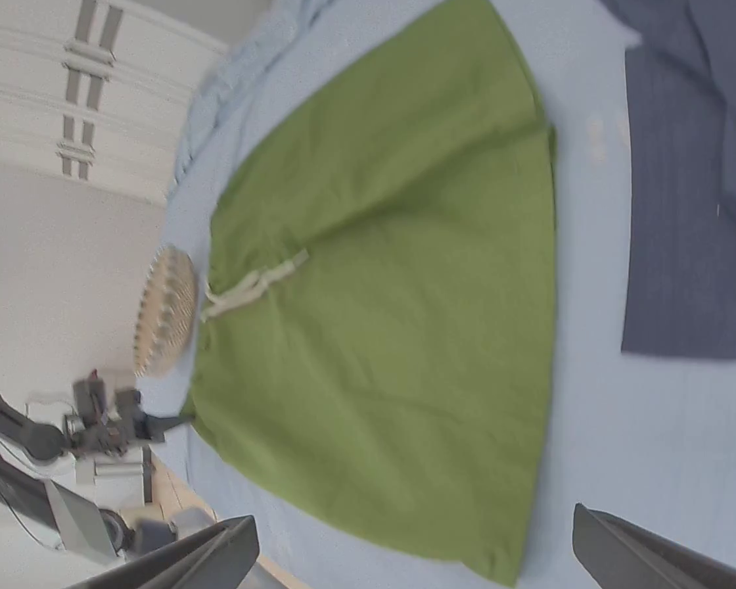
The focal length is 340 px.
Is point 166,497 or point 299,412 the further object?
point 166,497

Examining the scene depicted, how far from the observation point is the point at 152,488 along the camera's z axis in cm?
271.0

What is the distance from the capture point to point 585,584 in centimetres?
10.4

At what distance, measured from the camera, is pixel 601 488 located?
0.12m

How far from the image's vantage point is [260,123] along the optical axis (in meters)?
0.61

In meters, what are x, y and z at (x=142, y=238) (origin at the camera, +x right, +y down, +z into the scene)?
(-1.796, -0.488, 2.490)

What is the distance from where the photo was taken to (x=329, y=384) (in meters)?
0.26

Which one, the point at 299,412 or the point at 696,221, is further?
the point at 299,412

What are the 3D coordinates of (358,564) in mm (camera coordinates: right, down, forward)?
(-12, 199, 205)

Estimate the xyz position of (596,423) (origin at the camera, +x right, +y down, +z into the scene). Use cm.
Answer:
(10.6, 5.7, 12.8)

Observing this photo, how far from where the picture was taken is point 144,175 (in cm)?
198.4

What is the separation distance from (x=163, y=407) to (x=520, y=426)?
0.83 m

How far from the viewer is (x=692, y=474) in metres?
0.09

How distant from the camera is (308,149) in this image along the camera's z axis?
1.339ft

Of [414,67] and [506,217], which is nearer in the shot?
[506,217]

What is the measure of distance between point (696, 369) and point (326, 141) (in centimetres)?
39.4

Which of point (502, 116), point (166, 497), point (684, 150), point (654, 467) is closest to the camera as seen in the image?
point (654, 467)

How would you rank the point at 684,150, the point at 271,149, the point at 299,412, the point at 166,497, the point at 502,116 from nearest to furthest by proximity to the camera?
the point at 684,150 < the point at 502,116 < the point at 299,412 < the point at 271,149 < the point at 166,497

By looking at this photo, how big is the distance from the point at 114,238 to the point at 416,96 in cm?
287.9

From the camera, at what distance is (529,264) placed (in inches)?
6.72

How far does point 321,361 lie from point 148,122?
76.64 inches

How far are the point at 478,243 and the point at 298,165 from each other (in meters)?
0.29

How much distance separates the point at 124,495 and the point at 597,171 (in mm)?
3888
